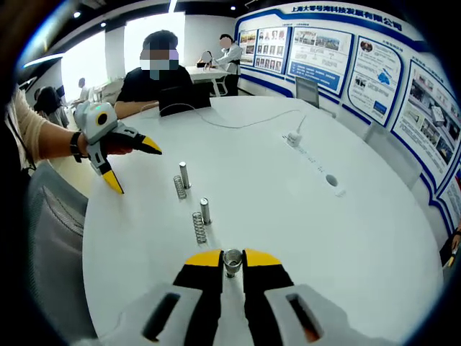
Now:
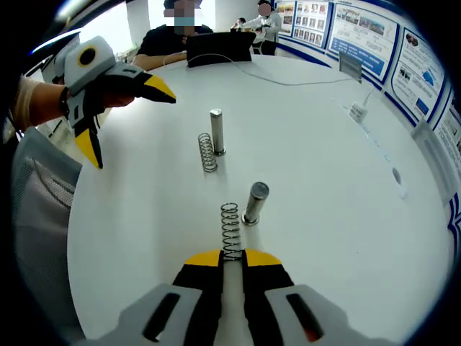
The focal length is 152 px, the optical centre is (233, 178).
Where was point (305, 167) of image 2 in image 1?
[241, 189]
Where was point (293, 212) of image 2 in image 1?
[233, 216]
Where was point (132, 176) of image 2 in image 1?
[134, 204]
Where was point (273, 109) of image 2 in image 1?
[222, 152]
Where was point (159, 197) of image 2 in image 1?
[154, 215]
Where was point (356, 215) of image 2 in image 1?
[282, 214]
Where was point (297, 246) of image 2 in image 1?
[236, 234]
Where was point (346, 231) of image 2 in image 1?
[273, 224]
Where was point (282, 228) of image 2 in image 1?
[226, 225]
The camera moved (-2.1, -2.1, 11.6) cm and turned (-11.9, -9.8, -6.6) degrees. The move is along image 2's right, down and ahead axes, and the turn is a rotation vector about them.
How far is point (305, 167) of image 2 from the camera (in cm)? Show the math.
In image 1: (241, 189)
Lens distortion: too large to triangulate
Depth by eye ≈ 17.1 cm
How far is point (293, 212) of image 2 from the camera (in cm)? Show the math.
In image 1: (233, 216)
Lens distortion: too large to triangulate
Depth by eye ≈ 14.1 cm
